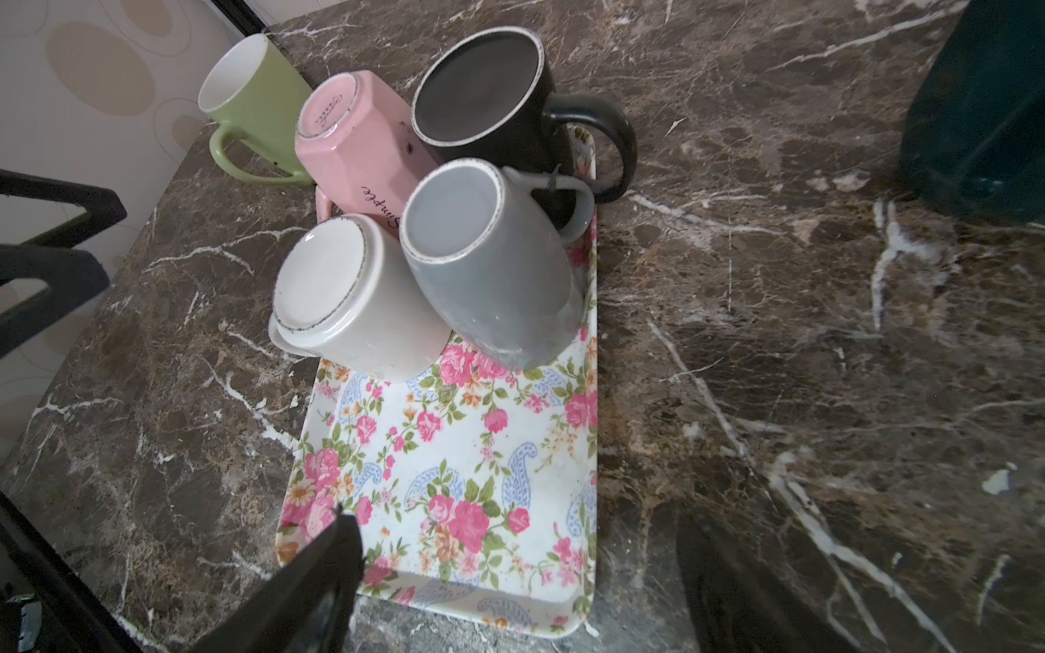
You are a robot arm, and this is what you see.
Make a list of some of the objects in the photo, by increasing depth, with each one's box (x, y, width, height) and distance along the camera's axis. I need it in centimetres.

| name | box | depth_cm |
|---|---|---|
| gray mug | [399, 158, 195, 212] | 14.7 |
| black mug | [411, 27, 226, 201] | 18.7 |
| white mug | [269, 214, 181, 169] | 19.3 |
| pink mug | [294, 71, 144, 167] | 20.2 |
| floral tray | [276, 221, 322, 417] | 22.1 |
| green mug | [198, 34, 114, 150] | 30.8 |

